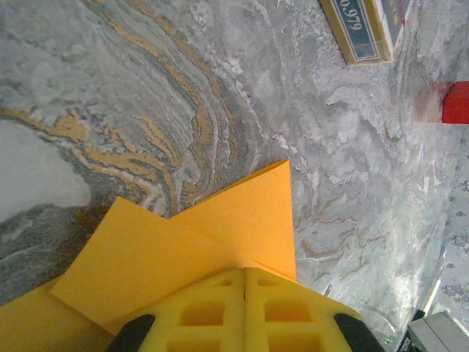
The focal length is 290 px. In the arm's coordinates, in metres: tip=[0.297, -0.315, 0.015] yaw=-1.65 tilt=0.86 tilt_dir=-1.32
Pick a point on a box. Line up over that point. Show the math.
Box: pixel (367, 27)
Going straight down, the gripper lands at: (234, 280)
Offset right in the picture ≈ 0.054 m
Offset up in the picture ≈ 0.086 m
Picture right, in the arm's axes = (cos(yaw), sin(yaw)) = (cos(-1.65), sin(-1.65)) = (-0.079, -0.997)
Picture up, in the arm's axes = (-sin(yaw), cos(yaw)) = (0.997, -0.079)
Move = offset right × picture right + offset up × picture up = 0.054 × (-0.079, -0.997) + 0.086 × (0.997, -0.079) = (0.081, -0.061) m
New position = tip + move = (0.297, -0.315) + (0.081, -0.061) = (0.378, -0.376) m
Distance to move = √(0.081² + (-0.061)²) = 0.101 m
Lined up before moving (within 0.02 m)? 0.101 ≥ 0.02, so no
